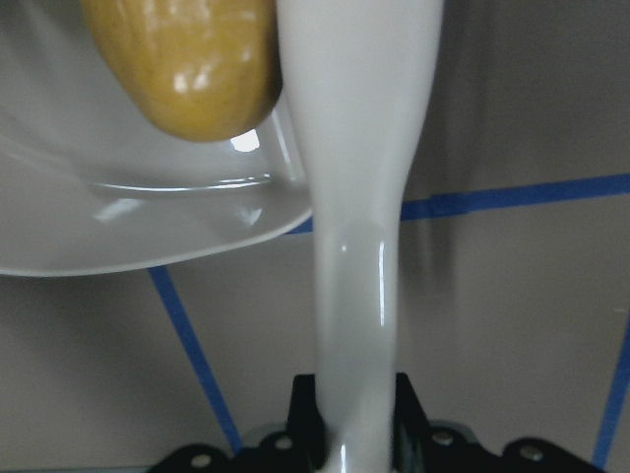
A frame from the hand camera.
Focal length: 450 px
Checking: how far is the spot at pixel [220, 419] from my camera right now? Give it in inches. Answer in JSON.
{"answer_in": 11.7}
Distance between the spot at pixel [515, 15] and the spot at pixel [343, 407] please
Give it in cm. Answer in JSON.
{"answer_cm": 14.3}
